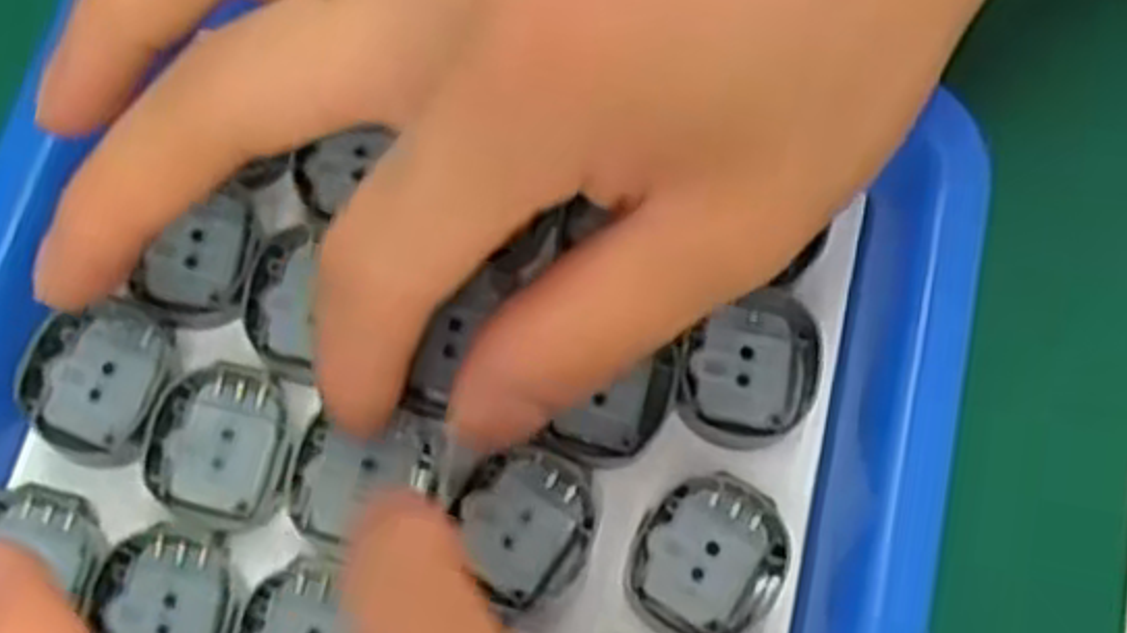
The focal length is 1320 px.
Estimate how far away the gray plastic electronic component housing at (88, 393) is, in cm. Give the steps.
Edge pixels: (133, 305), (61, 452)
Physical span ≈ 2.9 cm
Span in pixels = √((133 − 61)² + (452 − 305)²) = 164 px
Depth = focal length × physical span ÷ span in pixels = 1320 × 2.9 ÷ 164 = 23.3 cm
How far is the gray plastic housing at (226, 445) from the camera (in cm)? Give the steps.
Edge pixels: (226, 363), (226, 528)
Physical span ≈ 2.9 cm
Span in pixels = 528 − 363 = 165 px
Depth = focal length × physical span ÷ span in pixels = 1320 × 2.9 ÷ 165 = 23.2 cm
